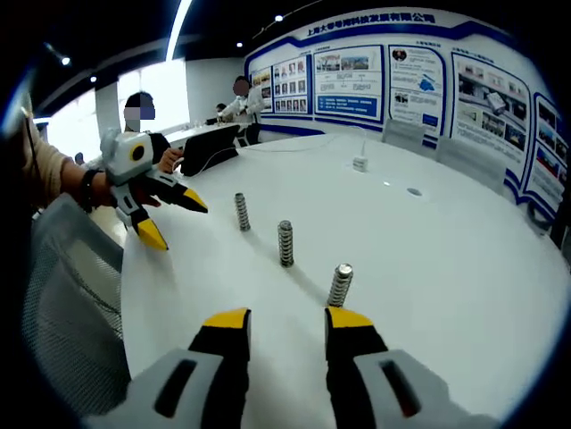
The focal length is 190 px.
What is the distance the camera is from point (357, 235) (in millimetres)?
261

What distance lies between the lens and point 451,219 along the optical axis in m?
0.286

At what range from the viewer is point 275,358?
0.127 meters

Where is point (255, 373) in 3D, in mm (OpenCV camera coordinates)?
(-27, 124, 115)

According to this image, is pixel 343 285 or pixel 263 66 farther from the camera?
pixel 263 66

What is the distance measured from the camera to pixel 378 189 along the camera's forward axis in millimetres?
392

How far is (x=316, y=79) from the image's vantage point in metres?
2.235

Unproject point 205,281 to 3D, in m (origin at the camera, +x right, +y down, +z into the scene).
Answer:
(-0.097, 0.071, 0.197)

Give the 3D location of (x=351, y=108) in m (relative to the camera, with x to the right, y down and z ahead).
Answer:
(0.829, -1.474, 2.054)

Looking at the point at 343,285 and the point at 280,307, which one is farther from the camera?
the point at 280,307

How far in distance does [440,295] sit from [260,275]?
0.221 metres

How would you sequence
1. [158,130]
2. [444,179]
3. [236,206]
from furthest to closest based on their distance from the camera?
[158,130] → [444,179] → [236,206]

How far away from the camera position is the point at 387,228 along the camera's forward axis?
27.1 centimetres

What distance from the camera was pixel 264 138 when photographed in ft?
13.078

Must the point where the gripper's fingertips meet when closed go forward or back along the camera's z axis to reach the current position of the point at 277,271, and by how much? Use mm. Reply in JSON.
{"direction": "forward", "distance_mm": 86}

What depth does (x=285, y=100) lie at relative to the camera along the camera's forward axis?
2961mm

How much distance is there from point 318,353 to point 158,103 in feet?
15.042

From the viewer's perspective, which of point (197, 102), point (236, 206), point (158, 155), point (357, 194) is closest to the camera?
point (236, 206)

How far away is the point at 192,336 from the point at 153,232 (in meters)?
0.126

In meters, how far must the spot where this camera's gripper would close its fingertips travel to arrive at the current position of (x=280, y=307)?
0.054

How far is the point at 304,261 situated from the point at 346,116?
2555 mm

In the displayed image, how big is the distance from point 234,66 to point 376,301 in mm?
5142

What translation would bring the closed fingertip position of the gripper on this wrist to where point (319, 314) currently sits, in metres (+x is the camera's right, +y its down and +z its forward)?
(0.026, 0.028, 0.038)

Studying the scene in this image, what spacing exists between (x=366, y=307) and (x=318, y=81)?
3010mm

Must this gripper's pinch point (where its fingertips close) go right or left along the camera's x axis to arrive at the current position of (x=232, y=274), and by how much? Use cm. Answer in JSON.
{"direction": "left", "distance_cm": 7.0}

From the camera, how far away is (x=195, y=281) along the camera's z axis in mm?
196

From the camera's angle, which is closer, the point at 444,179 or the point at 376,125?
the point at 444,179
